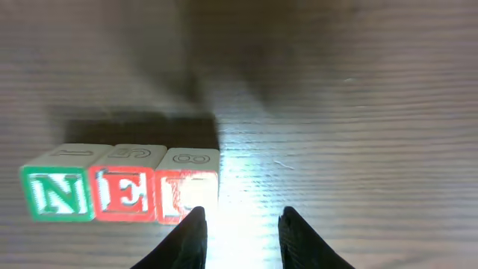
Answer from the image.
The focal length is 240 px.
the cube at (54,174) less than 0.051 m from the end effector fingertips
No

